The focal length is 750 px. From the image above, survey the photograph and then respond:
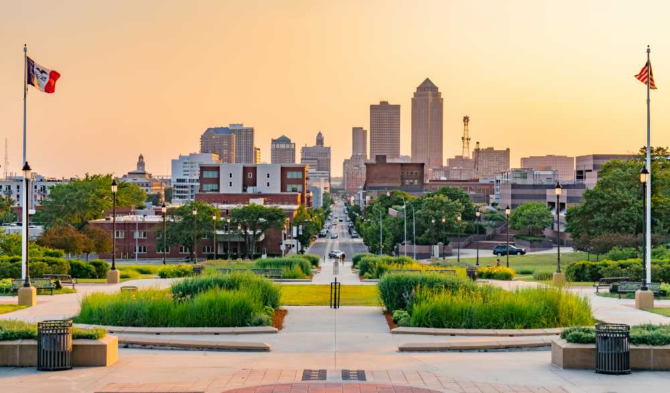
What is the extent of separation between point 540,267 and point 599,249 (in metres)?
5.19

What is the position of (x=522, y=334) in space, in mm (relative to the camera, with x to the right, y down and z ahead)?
(5181, 3796, 20734)

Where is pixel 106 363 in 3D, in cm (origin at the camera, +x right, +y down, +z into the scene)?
(-521, 381, 1714)

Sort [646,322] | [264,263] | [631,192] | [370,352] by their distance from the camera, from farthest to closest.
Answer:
1. [631,192]
2. [264,263]
3. [646,322]
4. [370,352]

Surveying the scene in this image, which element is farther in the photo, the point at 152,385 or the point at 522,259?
the point at 522,259

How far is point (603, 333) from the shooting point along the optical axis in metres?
16.5

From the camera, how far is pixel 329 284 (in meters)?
38.8

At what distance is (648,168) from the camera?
31.7 meters

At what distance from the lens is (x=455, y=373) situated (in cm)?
1673

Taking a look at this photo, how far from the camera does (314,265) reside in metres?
62.5

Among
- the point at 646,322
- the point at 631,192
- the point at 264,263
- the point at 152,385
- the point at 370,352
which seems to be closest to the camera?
the point at 152,385

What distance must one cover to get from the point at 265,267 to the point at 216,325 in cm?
2385

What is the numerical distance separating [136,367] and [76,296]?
16.0m

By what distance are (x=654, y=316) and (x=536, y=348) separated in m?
8.22

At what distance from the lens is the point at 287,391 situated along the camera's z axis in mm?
14547

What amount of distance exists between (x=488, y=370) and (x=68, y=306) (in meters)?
17.5

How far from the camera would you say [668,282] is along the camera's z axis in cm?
3766

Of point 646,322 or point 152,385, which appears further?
point 646,322

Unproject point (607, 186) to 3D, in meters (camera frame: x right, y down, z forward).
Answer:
(26.41, -0.94, 72.94)

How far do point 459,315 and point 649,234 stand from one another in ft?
43.4

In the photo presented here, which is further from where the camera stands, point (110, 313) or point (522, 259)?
point (522, 259)

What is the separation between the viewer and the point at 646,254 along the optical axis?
31.9 metres

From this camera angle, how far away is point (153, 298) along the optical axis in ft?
77.5
